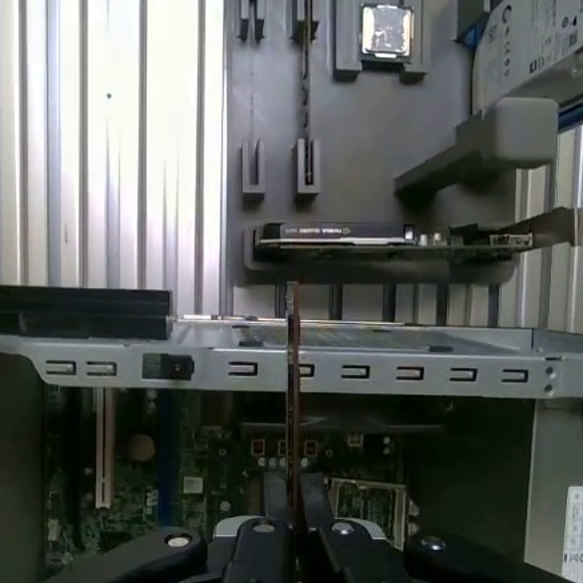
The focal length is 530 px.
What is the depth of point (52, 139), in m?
0.35
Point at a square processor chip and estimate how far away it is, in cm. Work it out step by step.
Position in the image: (384, 23)
Endpoints: (362, 31), (412, 33)
Size in pixels = sqrt((412 - 362)^2 + (33 - 31)^2) = 50 px
Real size: about 3.4 cm
Distance from the camera = focal length * real size / size in pixels = 530 * 3.4 / 50 = 36.0 cm
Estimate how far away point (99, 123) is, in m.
0.36
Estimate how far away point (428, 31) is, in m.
0.35
